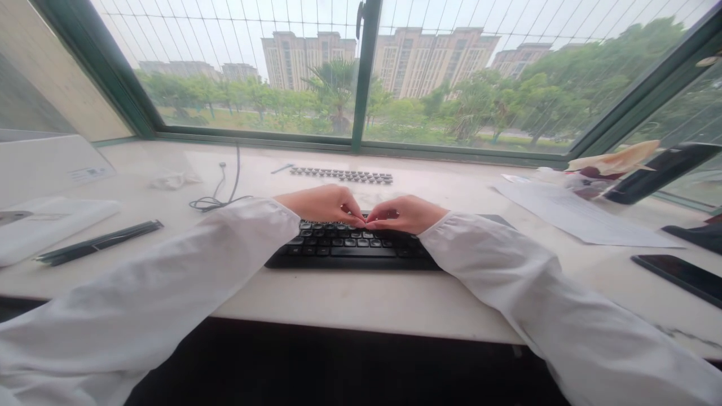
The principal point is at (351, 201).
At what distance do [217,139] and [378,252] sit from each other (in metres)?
0.935

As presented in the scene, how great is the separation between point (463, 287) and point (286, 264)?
23.3cm

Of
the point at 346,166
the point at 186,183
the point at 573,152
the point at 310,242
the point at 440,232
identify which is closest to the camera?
the point at 440,232

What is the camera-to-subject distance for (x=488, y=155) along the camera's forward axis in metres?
0.788

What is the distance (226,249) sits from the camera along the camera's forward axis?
174mm

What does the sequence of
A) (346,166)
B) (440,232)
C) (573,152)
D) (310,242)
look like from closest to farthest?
(440,232)
(310,242)
(346,166)
(573,152)

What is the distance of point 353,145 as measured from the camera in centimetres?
73.9

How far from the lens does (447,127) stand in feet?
15.908

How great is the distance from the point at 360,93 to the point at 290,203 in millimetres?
626

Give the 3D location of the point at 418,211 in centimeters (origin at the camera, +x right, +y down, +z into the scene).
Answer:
(9.3, 1.8, 24.3)

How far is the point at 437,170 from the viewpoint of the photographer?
2.109ft

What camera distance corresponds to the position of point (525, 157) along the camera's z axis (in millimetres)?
772

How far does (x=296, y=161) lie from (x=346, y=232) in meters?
0.472

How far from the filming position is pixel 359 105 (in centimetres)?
61.5

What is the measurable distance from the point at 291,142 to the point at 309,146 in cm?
8.0

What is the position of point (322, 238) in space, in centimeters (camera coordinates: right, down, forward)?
(-4.4, 7.3, 26.4)

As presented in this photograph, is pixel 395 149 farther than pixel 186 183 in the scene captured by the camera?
Yes

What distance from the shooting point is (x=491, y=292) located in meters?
0.183

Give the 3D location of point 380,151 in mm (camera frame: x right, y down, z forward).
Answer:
(130, -297, 779)

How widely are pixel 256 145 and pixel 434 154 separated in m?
0.788

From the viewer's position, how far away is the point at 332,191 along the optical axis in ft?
0.789

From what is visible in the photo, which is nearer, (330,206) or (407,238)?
(330,206)
